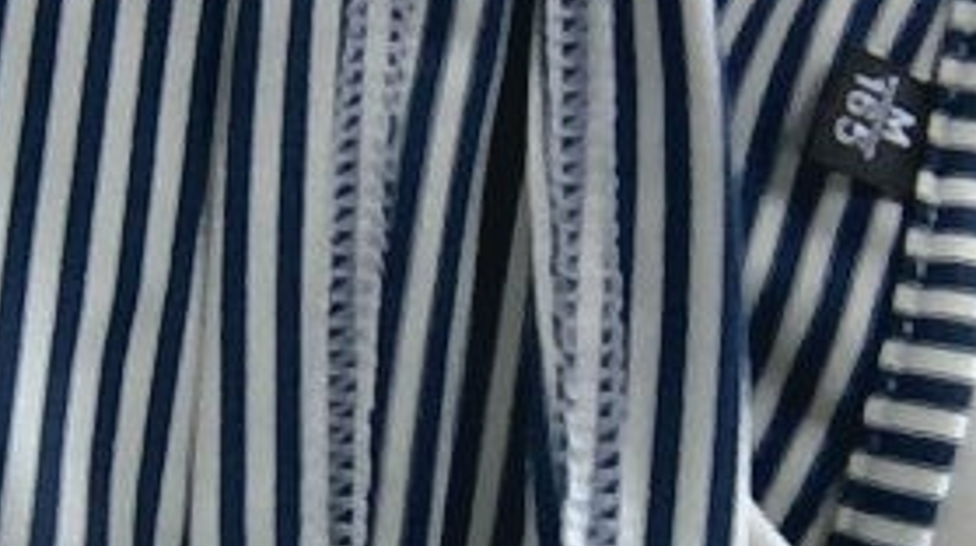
true width of the dark neck tag seen at (869, 124) (cm) = 1.4
